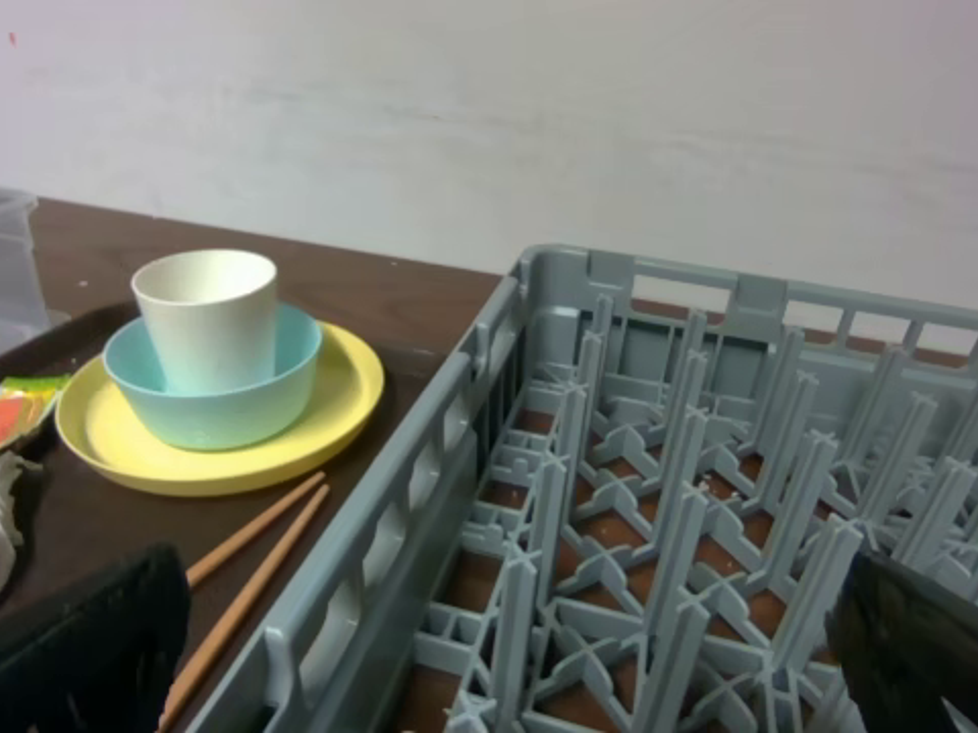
Q: Scanning sideways across the image, starting from which edge, right or left, would the round yellow plate at (x=151, y=467) turn up later?
A: Right
Q: Which side of the dark brown rectangular serving tray at (x=88, y=520) do I nudge, left or right, so it ends up farther from the middle of the image?
A: Right
